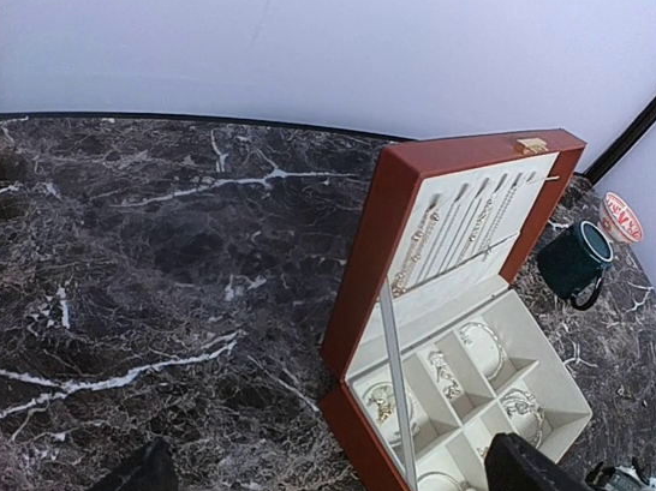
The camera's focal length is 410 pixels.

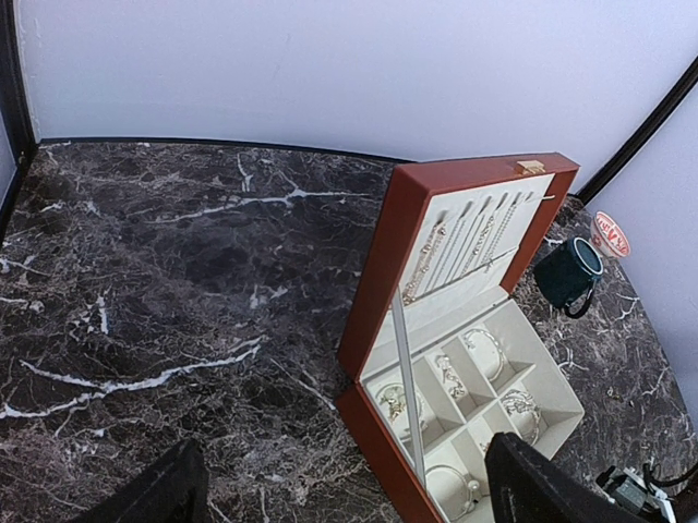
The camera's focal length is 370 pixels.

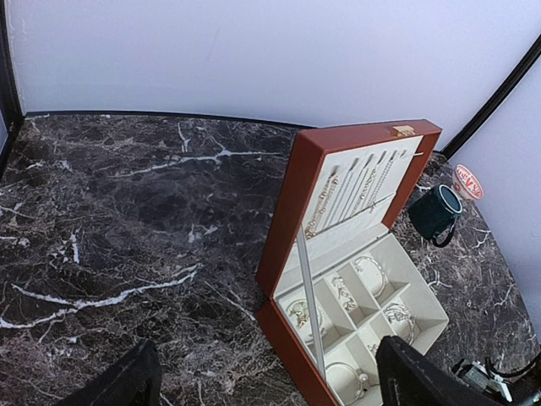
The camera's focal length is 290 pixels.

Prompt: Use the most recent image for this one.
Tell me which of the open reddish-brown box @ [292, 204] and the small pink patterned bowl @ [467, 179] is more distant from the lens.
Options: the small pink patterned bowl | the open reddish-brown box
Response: the small pink patterned bowl

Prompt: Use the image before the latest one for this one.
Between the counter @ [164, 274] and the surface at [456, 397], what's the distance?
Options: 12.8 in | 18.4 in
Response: 12.8 in

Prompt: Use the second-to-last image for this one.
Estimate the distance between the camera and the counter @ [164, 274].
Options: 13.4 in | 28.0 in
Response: 13.4 in

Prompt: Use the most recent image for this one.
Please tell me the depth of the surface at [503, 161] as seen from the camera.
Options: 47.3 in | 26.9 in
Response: 26.9 in

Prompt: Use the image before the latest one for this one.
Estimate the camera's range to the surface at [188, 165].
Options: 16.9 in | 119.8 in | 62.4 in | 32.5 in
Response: 16.9 in

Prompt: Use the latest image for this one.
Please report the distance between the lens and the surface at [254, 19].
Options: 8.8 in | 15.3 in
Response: 15.3 in

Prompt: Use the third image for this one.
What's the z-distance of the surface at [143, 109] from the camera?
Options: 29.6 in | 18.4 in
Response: 18.4 in

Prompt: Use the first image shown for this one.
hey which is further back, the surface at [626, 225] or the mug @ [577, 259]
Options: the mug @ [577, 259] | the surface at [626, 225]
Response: the surface at [626, 225]

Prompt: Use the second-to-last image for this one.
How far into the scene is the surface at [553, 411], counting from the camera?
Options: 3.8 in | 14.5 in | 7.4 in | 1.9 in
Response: 14.5 in

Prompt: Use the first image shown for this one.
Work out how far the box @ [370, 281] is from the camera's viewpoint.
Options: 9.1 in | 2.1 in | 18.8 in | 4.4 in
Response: 9.1 in

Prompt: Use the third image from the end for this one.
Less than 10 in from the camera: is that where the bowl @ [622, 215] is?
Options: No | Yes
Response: No

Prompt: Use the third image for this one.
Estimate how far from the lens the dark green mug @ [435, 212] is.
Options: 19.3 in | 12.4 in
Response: 19.3 in

